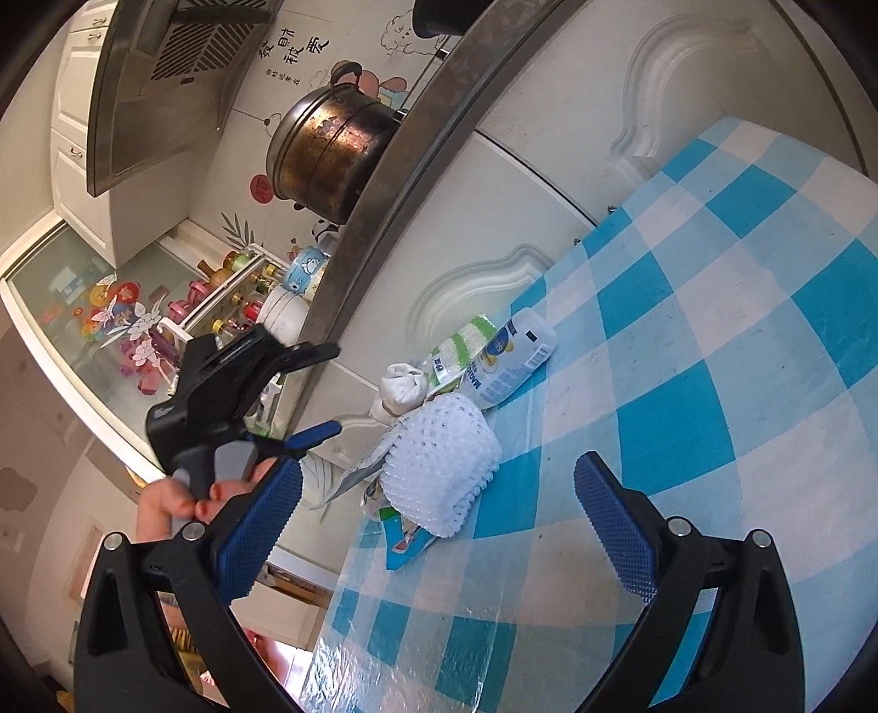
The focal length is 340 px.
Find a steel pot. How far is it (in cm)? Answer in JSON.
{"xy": [327, 147], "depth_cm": 44.4}
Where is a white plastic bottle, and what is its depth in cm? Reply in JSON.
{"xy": [525, 340], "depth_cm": 23.4}
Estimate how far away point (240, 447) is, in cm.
20.9
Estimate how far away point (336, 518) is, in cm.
85.1
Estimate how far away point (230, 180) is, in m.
0.861
